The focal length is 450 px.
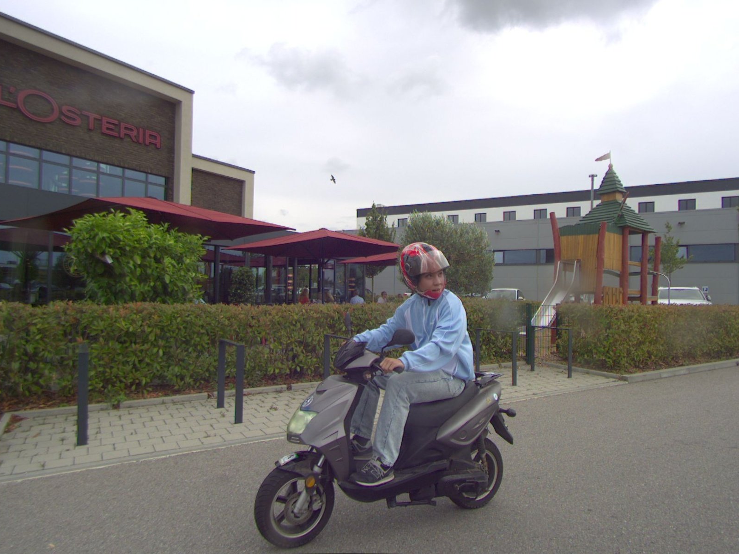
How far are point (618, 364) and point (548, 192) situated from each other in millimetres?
60190

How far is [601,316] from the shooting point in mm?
8328

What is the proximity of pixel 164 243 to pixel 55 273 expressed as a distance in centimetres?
1731

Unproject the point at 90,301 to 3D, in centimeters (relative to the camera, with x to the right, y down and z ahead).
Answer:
(-396, 33, 627)

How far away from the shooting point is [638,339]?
849 cm

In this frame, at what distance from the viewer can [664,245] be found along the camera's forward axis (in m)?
29.5

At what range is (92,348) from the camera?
17.0 feet

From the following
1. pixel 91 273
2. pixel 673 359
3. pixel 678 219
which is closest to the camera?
pixel 91 273

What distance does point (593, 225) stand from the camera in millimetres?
13031

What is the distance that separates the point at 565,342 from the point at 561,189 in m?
60.8

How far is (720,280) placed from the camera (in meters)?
30.8

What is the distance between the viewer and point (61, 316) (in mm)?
5173

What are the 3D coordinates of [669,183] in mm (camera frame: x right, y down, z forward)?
(36734, -11071, 57445)

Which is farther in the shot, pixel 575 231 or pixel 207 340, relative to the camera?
pixel 575 231

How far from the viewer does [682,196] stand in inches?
2245

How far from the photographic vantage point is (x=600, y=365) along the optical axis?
8.05 m

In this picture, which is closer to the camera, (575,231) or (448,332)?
(448,332)

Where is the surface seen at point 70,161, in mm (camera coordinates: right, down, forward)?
(-10786, -4001, 15959)

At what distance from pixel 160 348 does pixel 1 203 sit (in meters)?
8.43

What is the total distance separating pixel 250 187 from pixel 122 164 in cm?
605

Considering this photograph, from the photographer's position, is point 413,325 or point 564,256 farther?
point 564,256

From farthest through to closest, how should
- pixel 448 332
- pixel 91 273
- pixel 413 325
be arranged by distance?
pixel 91 273, pixel 413 325, pixel 448 332

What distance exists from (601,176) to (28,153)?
18814 mm
